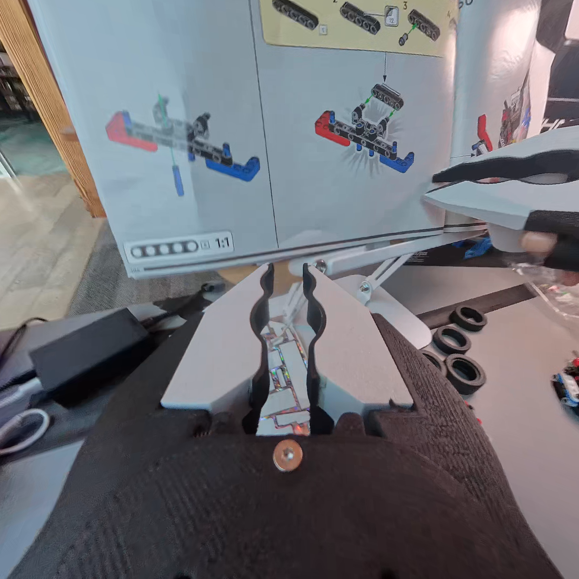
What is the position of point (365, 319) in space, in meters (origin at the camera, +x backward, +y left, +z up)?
(-0.093, -0.029, -0.011)

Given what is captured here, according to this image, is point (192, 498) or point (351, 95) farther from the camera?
point (351, 95)

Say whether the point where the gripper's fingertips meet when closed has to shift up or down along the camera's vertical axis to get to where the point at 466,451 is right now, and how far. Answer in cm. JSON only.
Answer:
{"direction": "down", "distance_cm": 5.1}

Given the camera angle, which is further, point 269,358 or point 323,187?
point 269,358

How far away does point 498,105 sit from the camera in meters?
0.19

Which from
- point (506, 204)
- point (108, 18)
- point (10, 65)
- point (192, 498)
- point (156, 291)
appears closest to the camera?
point (192, 498)

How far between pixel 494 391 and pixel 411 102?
31.9 centimetres

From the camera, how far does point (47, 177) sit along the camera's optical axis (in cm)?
268.6

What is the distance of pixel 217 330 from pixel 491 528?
0.08 metres

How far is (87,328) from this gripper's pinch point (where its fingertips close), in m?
0.28

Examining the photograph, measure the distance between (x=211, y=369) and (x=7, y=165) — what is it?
410.8cm

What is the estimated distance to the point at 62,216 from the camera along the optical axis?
1.99 meters

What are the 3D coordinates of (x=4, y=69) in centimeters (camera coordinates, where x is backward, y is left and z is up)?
(-419.0, 491.8, 379.0)

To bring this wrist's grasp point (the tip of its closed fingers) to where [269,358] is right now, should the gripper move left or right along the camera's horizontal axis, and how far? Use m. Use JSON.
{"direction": "left", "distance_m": 0.024}

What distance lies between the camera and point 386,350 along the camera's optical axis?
7.9cm

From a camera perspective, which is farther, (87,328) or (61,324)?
(61,324)

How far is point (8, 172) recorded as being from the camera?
2603 mm

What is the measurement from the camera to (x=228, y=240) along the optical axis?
15.6 centimetres

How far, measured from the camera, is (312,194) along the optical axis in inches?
6.45

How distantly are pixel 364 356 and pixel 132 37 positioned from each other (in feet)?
0.59

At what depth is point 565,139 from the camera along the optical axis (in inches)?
5.56

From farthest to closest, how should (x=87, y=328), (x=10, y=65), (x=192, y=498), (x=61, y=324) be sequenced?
(x=10, y=65) → (x=61, y=324) → (x=87, y=328) → (x=192, y=498)

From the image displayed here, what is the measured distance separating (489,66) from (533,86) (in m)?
0.21

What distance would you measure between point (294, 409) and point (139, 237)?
21.6 cm

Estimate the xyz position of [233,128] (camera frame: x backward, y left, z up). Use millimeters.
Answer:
(-140, 32, 93)

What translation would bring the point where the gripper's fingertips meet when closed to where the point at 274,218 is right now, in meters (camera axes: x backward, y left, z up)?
(-0.008, 0.010, 0.033)

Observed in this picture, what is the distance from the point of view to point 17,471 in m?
0.21
